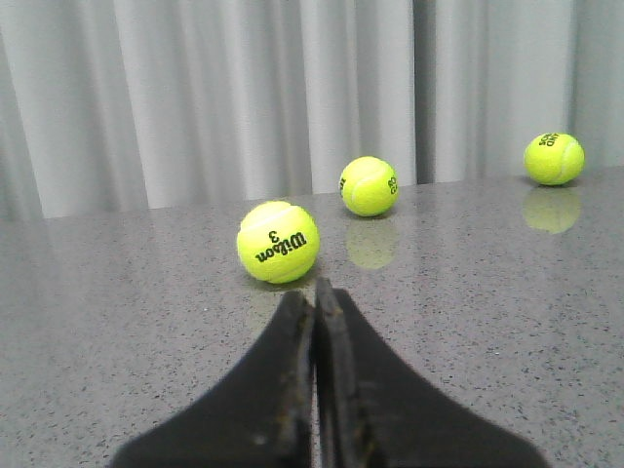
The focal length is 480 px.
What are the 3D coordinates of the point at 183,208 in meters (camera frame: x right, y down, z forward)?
(-0.171, -0.008, 0.639)

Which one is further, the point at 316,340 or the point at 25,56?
the point at 25,56

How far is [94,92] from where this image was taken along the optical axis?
62.2 cm

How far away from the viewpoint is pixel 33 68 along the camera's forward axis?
0.586 meters

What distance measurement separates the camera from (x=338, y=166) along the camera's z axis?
2.135 ft

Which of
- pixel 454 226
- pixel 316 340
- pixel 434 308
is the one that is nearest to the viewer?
pixel 316 340

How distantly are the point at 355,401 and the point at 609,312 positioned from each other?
31.5 cm

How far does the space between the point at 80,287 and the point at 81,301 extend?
3.2 centimetres

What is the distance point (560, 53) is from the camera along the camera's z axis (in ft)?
2.049

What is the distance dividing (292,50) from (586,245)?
40.3 cm

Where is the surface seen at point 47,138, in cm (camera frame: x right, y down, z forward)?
(-33.5, -9.5, 61.3)

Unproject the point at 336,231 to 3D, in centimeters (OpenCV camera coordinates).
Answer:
(2.5, 1.8, 50.5)

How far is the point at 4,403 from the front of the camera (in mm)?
274

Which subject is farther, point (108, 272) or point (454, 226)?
point (454, 226)

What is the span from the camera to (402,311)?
336 millimetres

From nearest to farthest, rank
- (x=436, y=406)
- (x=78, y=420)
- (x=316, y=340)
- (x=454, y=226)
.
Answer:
1. (x=436, y=406)
2. (x=316, y=340)
3. (x=78, y=420)
4. (x=454, y=226)

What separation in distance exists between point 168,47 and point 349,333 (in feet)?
1.944

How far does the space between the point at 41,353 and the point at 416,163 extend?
1.686ft

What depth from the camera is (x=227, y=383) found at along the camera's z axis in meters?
0.071

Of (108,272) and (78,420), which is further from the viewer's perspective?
(108,272)

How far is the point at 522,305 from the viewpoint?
333mm

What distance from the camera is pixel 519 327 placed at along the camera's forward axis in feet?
1.006
